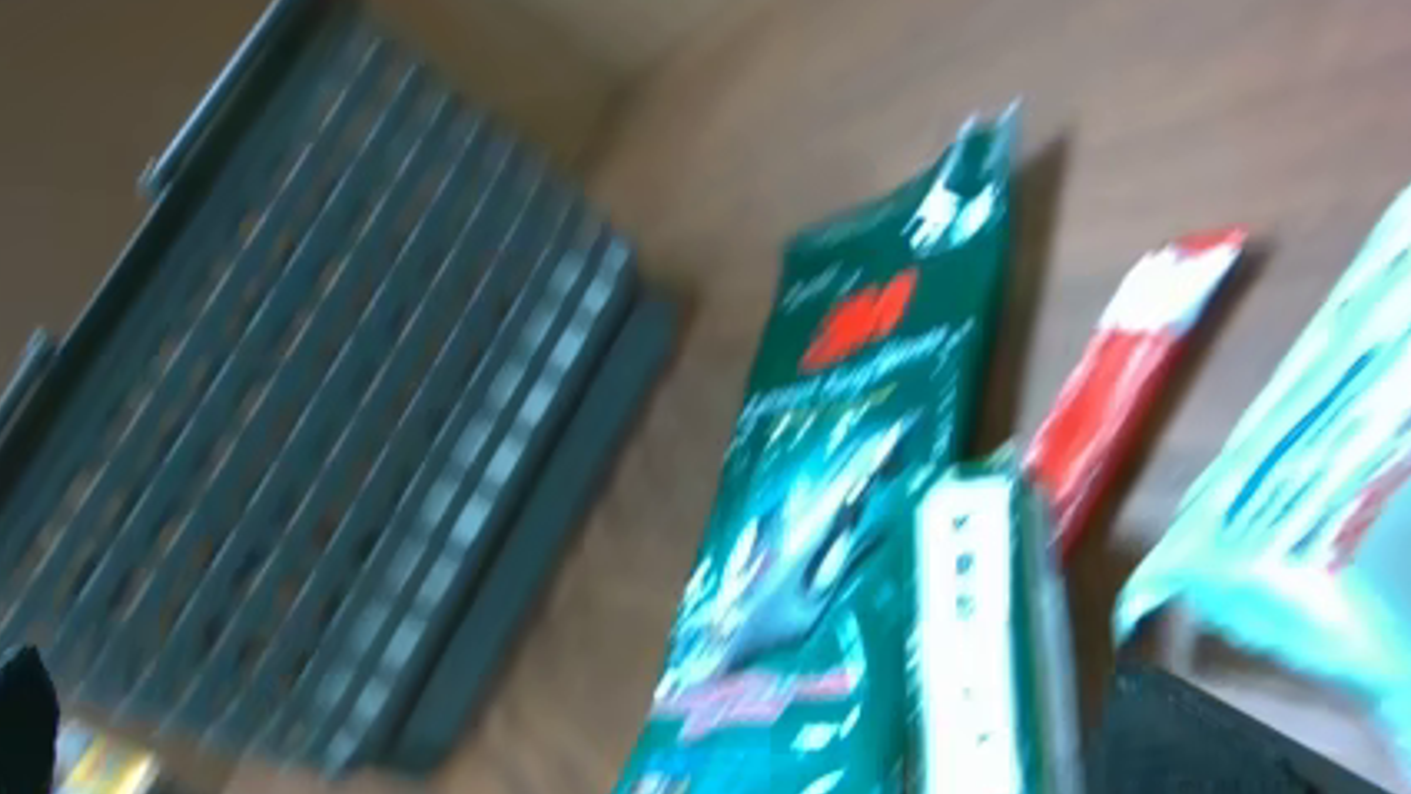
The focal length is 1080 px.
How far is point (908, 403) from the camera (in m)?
0.373
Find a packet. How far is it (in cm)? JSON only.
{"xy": [1399, 503], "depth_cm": 19.3}
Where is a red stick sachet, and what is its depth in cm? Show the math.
Position in the image: (1170, 284)
Opposite edges: (1082, 356), (1154, 396)
Span in the image = √((1154 - 1082)² + (396 - 356)²) = 82 px
Real span ≈ 2.4 cm
Distance = focal length × real span / span in the image = 1080 × 2.4 / 82 = 31.6 cm
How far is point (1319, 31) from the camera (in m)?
0.326
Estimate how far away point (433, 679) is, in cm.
55.8
